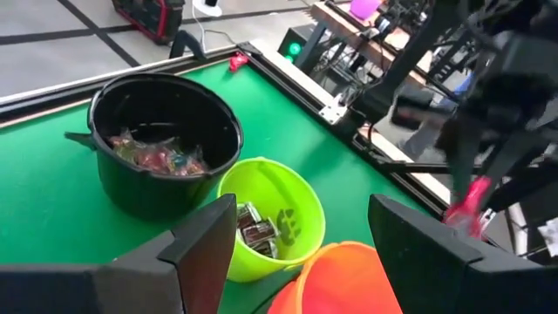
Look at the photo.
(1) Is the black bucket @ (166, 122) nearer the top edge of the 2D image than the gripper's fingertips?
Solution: Yes.
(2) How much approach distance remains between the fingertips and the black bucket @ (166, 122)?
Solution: 33.4 centimeters.
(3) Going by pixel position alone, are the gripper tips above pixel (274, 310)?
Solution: Yes.
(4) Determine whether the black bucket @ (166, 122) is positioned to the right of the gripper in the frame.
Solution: No.
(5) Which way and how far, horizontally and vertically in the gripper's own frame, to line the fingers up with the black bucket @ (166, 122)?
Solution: Left by 19.0 centimeters, then down by 4.0 centimeters.
